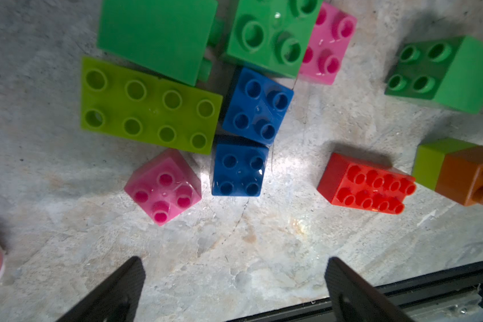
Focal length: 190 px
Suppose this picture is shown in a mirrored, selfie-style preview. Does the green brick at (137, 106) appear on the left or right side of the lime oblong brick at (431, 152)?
right
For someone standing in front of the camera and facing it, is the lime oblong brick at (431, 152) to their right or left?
left
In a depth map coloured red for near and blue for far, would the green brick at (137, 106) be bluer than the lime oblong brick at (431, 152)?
no
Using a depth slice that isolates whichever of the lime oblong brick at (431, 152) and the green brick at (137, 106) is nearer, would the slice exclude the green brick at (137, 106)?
no
